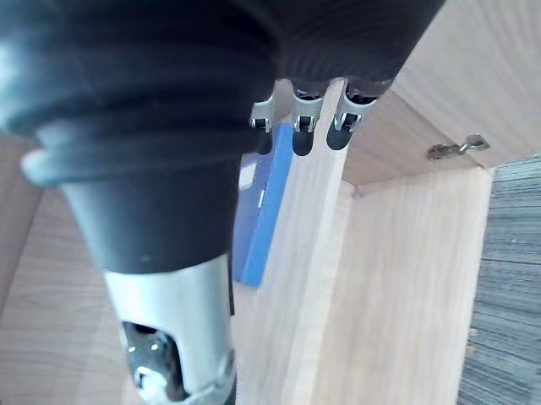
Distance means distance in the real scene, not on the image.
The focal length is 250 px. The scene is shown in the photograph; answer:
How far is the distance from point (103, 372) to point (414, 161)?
823mm

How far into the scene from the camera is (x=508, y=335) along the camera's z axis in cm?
48.9

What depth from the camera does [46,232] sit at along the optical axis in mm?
463

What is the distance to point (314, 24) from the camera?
2.56 inches

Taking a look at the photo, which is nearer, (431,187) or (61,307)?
(61,307)

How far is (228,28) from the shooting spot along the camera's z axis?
0.054 m

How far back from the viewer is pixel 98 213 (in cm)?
6.5

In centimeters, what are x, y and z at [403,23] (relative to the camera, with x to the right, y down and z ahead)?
(3.9, -5.2, 6.9)

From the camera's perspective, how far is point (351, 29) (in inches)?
2.68

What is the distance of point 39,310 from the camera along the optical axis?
46.2cm

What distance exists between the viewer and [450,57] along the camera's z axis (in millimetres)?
361

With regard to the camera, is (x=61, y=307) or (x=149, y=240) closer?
(x=149, y=240)

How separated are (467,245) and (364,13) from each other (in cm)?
65.4

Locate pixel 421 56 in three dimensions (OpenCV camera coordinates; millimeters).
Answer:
(230, -226, 367)

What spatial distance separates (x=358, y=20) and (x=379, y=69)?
0.074 feet

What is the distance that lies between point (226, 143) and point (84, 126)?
0.030 metres

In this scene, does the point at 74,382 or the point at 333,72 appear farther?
the point at 74,382

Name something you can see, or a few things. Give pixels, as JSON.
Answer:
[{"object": "blue folder", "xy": [261, 211]}]
